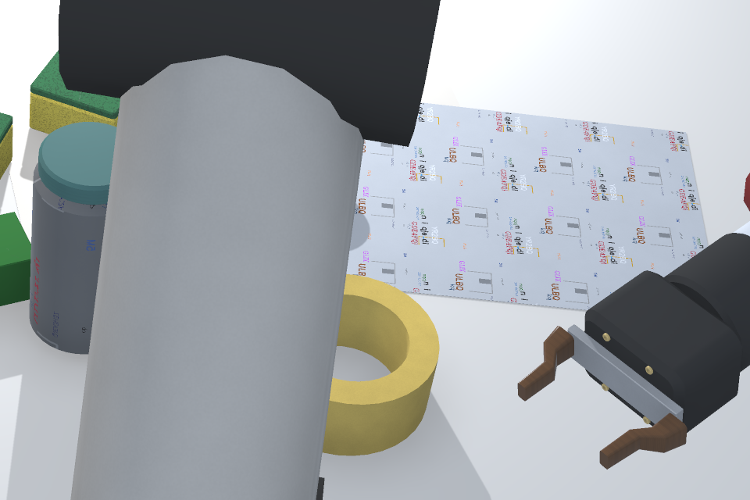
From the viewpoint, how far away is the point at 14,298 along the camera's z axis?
48.64 inches

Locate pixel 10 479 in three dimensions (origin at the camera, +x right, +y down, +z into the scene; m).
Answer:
(-0.218, 0.137, 1.133)

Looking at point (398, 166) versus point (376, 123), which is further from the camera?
point (398, 166)

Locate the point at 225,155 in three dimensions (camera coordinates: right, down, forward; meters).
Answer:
(-0.044, -0.028, 0.562)

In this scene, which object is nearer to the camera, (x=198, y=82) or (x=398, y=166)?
(x=198, y=82)

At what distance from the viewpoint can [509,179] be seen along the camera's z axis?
1403mm

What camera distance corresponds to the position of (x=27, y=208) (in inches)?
51.41

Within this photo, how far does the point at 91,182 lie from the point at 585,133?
0.475 metres

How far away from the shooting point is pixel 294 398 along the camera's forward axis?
22.83 inches

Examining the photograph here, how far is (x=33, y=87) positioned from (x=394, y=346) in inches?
12.95

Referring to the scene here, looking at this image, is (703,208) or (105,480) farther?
(703,208)

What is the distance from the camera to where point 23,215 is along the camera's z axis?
1.300 metres

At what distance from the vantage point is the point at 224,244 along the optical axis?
0.564m

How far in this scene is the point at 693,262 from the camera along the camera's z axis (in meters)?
1.106

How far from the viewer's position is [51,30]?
145.4 cm

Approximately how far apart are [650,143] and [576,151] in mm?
63

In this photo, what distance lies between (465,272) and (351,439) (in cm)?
19.5

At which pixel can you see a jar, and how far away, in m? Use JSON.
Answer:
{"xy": [69, 232], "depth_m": 1.136}
